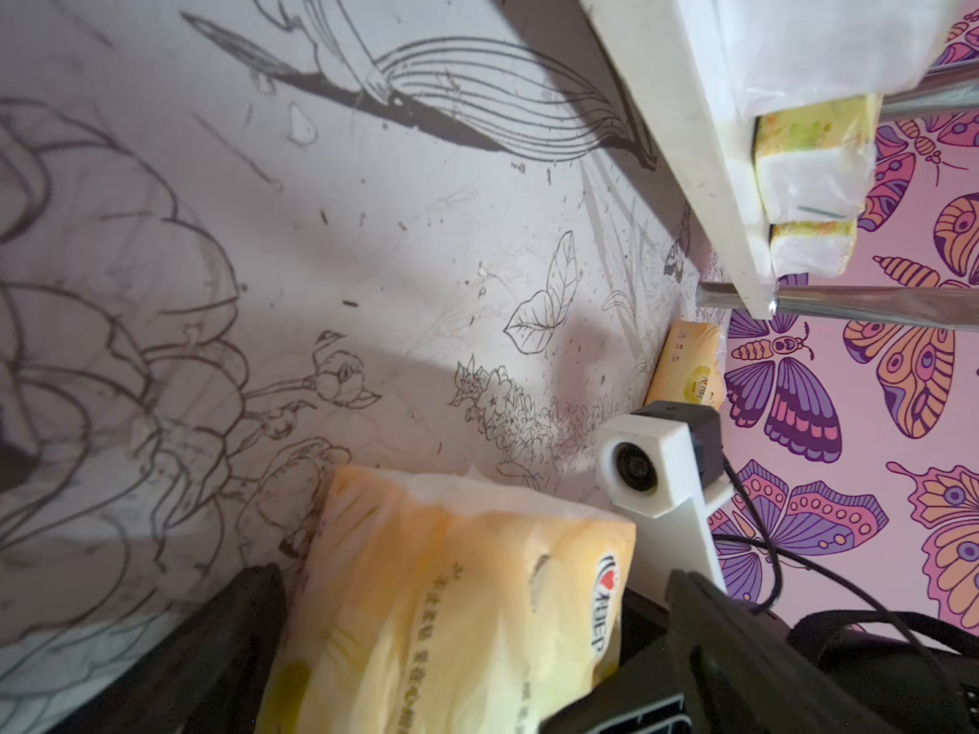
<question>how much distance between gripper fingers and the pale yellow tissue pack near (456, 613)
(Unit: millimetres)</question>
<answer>20 millimetres.</answer>
